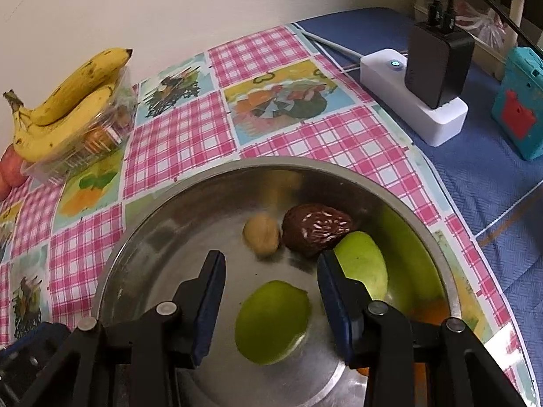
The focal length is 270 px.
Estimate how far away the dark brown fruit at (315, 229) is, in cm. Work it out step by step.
Physical span ≈ 3.5 cm
Endpoints: (303, 256), (327, 205)
Apparent span = √((327 - 303)² + (256 - 205)²) = 56 px
Distance from the camera = focal length · physical span / apparent span = 270 · 3.5 / 56 = 16.9 cm
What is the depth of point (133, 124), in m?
0.322
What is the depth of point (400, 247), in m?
0.147
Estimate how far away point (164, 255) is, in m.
0.192
